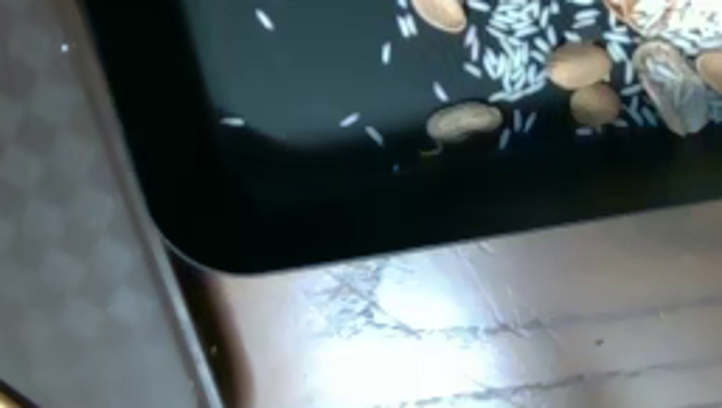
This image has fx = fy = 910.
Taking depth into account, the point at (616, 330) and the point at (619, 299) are 1 cm apart.
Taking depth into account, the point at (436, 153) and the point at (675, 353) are 10 cm apart.
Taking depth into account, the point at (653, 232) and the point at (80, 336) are 19 cm apart.
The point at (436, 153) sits 27 cm from the camera.
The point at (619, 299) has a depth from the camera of 28 cm.
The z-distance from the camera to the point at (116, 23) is 25 cm.
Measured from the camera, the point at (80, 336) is 31 cm away.
